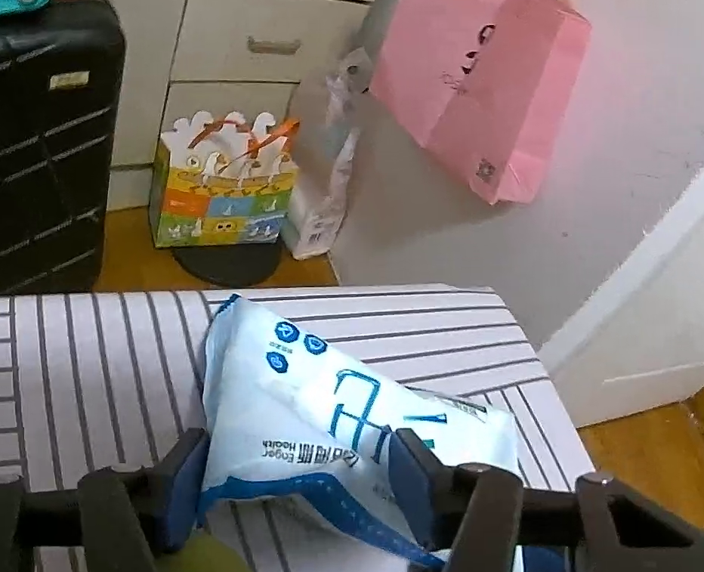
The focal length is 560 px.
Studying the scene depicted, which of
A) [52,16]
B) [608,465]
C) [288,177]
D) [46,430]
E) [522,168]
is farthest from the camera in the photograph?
[608,465]

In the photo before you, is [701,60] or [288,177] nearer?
[701,60]

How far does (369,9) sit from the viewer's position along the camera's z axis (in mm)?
961

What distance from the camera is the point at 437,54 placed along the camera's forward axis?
0.734 metres

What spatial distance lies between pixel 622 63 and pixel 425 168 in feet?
1.279

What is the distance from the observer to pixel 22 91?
53.3 cm

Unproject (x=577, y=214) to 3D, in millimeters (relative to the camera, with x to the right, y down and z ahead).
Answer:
(283, -90, 665)

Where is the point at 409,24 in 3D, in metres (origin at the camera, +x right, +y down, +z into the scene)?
(0.091, -0.382, 0.762)

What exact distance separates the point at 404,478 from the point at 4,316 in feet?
0.460

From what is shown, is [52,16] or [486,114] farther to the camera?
[486,114]

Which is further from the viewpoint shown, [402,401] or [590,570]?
[402,401]

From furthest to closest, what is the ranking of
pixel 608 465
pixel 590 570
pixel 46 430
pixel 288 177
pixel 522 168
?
1. pixel 608 465
2. pixel 288 177
3. pixel 522 168
4. pixel 46 430
5. pixel 590 570

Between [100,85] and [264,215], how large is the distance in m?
0.507

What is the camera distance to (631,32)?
0.556m

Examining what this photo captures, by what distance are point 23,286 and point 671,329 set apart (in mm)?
1071

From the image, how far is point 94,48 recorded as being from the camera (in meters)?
0.558

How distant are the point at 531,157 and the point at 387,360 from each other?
1.720 feet

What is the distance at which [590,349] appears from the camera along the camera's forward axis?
0.803m

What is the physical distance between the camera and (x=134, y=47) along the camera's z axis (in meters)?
0.806

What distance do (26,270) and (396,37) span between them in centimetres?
65.6

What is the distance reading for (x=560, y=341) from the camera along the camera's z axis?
74.3 cm

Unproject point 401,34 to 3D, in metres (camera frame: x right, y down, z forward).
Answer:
(0.079, -0.372, 0.777)

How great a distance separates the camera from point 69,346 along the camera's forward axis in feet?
0.557
